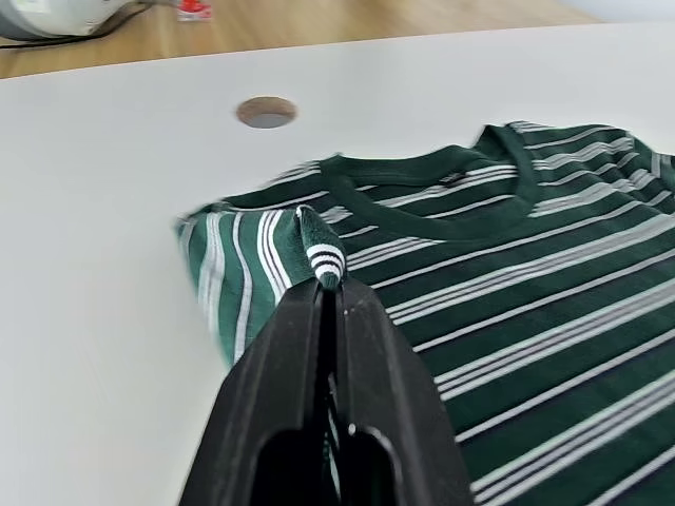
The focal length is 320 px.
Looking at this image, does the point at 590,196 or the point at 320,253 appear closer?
the point at 320,253

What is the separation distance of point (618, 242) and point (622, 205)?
0.041 m

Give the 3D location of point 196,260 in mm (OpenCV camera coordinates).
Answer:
(-69, -5, 154)

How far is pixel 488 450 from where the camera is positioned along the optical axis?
0.412 ft

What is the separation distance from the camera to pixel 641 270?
0.186 meters

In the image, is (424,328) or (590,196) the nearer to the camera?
(424,328)

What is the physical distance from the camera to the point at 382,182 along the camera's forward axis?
0.699 feet

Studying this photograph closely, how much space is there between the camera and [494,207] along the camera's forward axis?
0.206 metres

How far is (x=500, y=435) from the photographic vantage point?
129 mm

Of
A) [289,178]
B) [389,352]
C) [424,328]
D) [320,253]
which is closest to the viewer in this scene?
[389,352]

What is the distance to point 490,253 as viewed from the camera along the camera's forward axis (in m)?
0.186

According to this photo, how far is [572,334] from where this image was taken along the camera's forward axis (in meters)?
0.158

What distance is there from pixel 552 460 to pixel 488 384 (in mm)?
34

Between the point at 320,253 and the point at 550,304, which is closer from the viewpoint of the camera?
the point at 320,253

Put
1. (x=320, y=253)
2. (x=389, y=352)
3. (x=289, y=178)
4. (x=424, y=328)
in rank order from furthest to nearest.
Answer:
(x=289, y=178)
(x=424, y=328)
(x=320, y=253)
(x=389, y=352)

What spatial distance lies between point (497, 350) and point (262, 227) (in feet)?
0.396

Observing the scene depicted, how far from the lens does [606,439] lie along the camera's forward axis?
130 mm

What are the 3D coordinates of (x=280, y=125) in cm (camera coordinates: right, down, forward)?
(-4.7, -11.3, 24.9)

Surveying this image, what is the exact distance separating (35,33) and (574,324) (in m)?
0.502

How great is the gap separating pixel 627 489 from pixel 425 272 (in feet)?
0.386

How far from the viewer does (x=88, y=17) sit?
1.020ft

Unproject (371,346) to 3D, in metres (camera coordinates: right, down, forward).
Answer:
(0.006, 0.015, 0.063)

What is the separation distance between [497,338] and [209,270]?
138 millimetres
